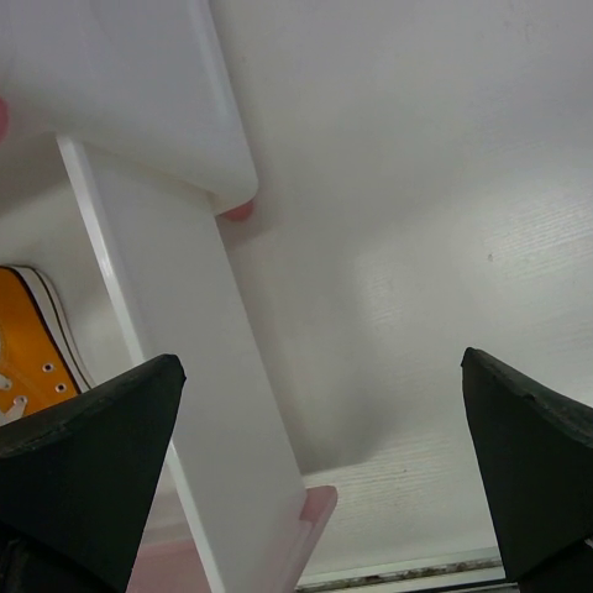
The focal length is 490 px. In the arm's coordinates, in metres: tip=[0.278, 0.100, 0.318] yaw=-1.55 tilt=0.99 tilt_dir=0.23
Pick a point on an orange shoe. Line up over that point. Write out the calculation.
Orange shoe: at (14, 339)
Spot straight below the gripper: (435, 346)
Gap right in the picture ≈ -0.319 m
Gap up in the picture ≈ 0.011 m
Picture right, in the arm's axes = (cos(yaw), sin(yaw)) = (cos(-1.55), sin(-1.55)) = (0.021, -1.000)
Picture up, in the arm's axes = (-sin(yaw), cos(yaw)) = (1.000, 0.021)
Move = gap right * picture right + gap up * picture up = -0.319 * (0.021, -1.000) + 0.011 * (1.000, 0.021) = (0.004, 0.319) m
New position = tip + move = (0.278, 0.100) + (0.004, 0.319) = (0.282, 0.419) m
Length of the move = sqrt(0.004^2 + 0.319^2) = 0.319 m
Lined up before the move (within 0.02 m)? 0.319 >= 0.02, so no
